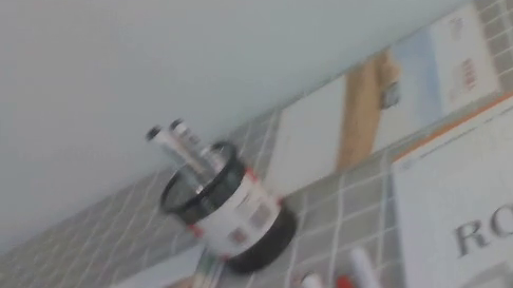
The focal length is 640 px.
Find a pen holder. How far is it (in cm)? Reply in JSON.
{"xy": [228, 210], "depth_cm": 55.0}
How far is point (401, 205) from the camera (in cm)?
50.5
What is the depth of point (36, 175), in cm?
102.5
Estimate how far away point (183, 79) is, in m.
0.894
